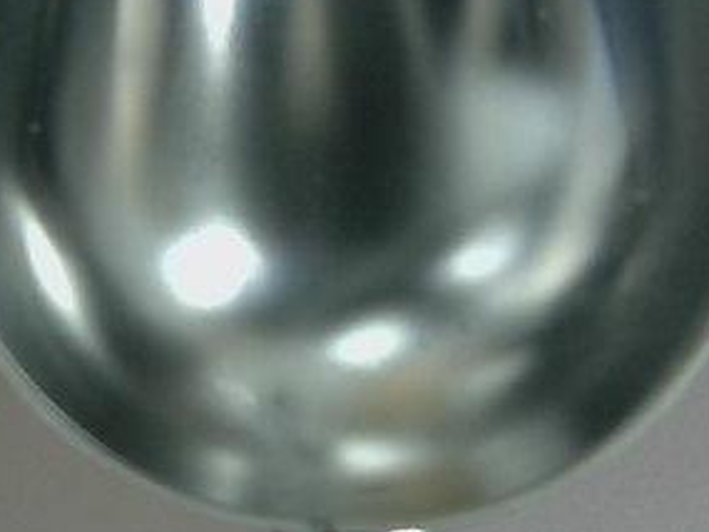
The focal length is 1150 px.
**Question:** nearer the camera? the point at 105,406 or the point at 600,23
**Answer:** the point at 105,406

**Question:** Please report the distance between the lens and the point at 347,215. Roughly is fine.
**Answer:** ~5 inches

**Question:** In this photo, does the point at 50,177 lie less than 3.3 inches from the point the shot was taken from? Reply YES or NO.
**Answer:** NO

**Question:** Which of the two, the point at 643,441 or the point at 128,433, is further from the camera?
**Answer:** the point at 643,441

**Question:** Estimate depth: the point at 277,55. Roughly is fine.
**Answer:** ~5 inches

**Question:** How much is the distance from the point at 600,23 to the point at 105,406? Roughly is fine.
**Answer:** ~3 inches

